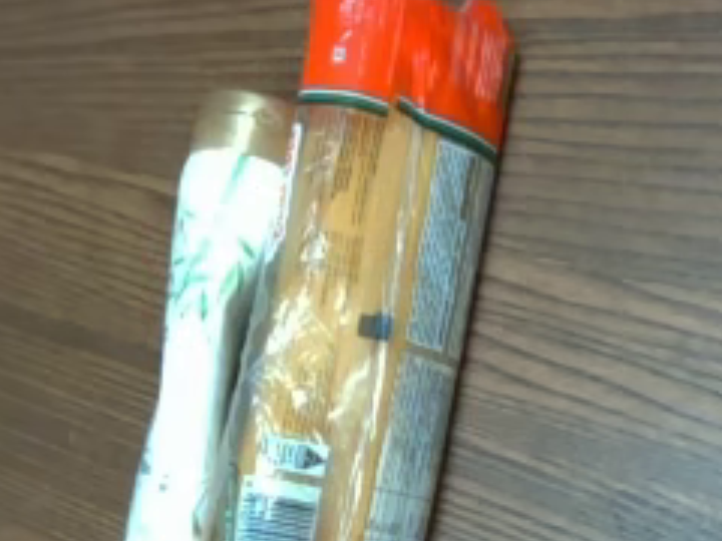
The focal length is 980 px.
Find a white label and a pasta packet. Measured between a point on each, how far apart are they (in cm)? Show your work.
White label: pixel (425, 383), depth ~ 34.7 cm
Pasta packet: pixel (341, 413), depth ~ 32.9 cm
Gap across the image ~ 3.0 cm
Depth gap = 34.7 - 32.9 = 1.8 cm
Straight-line distance = sqrt(gap across the image**2 + depth gap**2) = sqrt(3.0**2 + 1.8**2) = 3.5 cm
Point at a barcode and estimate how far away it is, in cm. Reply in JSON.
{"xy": [272, 503], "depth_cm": 32.1}
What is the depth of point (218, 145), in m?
0.374
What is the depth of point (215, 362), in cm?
34.8
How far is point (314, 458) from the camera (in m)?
0.326
